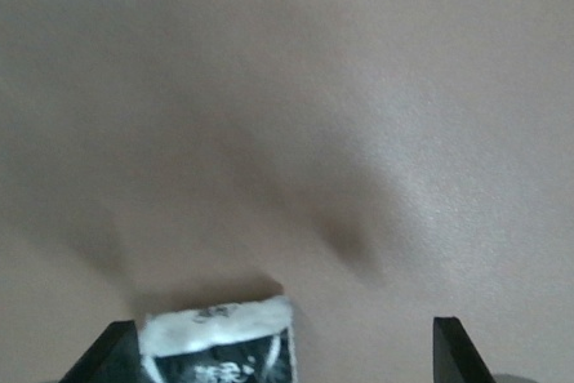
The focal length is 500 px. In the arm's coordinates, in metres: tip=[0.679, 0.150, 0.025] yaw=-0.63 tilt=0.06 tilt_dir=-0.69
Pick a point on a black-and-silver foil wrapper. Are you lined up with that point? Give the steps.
Black-and-silver foil wrapper: pixel (222, 377)
Where the gripper would land: (286, 321)
Offset right in the picture ≈ -0.022 m
Offset up in the picture ≈ -0.016 m
Picture right, in the arm's axes = (cos(yaw), sin(yaw)) = (cos(-0.63), sin(-0.63)) = (0.808, -0.589)
Picture up, in the arm's axes = (-sin(yaw), cos(yaw)) = (0.589, 0.808)
Move = offset right × picture right + offset up × picture up = -0.022 × (0.808, -0.589) + (-0.016) × (0.589, 0.808) = (-0.027, 0.000) m
Target = tip + move = (0.679, 0.150) + (-0.027, 0.000) = (0.652, 0.150) m
Distance to move = √((-0.027)² + 0.000²) = 0.027 m
Lined up (within 0.02 m)? 0.027 ≥ 0.02, so no
